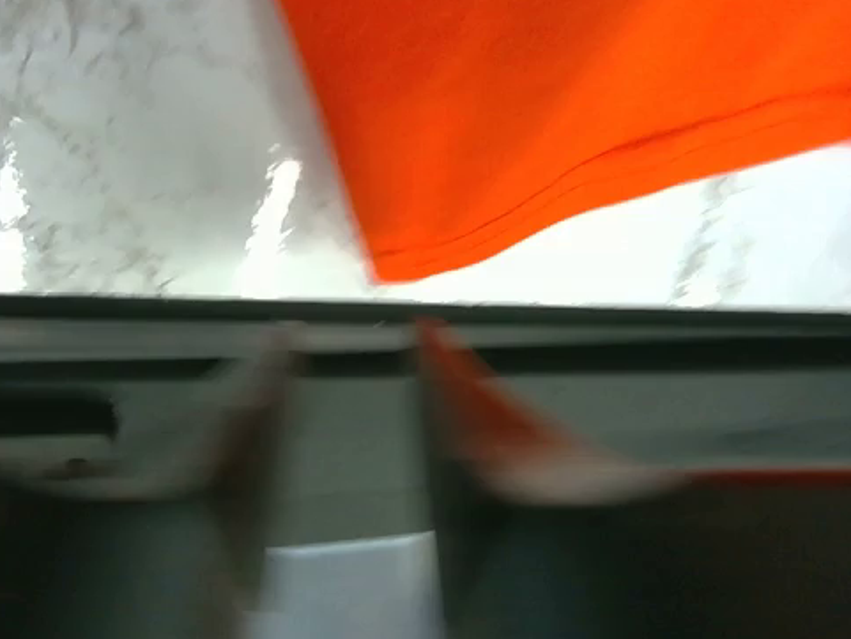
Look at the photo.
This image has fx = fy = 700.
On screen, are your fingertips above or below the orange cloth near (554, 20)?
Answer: below
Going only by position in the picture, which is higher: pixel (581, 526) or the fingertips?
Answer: the fingertips
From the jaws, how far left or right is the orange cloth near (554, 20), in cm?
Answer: right: 3.7 cm
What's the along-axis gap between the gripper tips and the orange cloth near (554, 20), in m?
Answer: around 0.029 m
